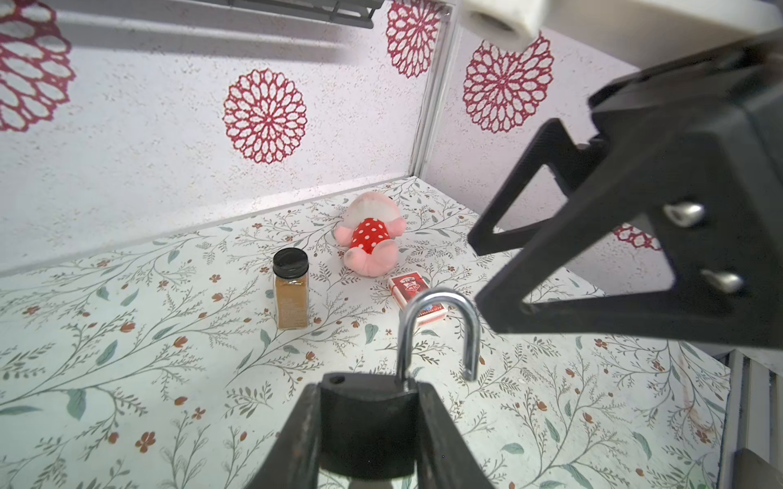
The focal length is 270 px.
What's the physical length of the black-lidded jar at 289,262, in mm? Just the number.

107

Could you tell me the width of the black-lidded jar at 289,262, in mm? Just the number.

40

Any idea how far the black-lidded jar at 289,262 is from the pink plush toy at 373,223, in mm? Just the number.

202

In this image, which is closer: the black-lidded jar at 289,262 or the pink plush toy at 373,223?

black-lidded jar

